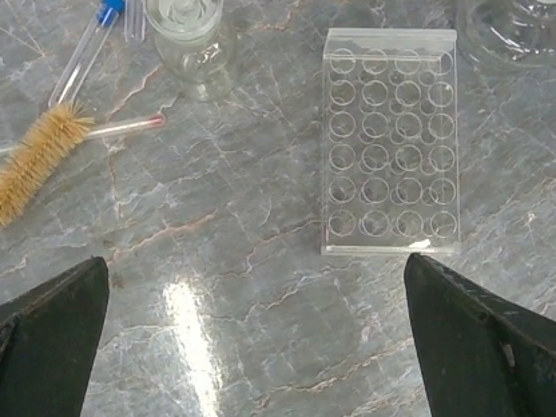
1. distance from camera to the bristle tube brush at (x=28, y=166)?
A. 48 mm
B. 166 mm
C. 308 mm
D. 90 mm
C
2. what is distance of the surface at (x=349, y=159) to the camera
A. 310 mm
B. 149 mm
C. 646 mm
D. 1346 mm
A
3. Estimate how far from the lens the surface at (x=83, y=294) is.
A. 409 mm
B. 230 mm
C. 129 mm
C
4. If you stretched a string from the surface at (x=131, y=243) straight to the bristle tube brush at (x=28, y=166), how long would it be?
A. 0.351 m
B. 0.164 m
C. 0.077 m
C
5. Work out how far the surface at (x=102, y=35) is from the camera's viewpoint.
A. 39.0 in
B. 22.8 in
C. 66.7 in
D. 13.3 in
D
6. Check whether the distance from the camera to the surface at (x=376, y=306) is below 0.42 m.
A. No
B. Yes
B
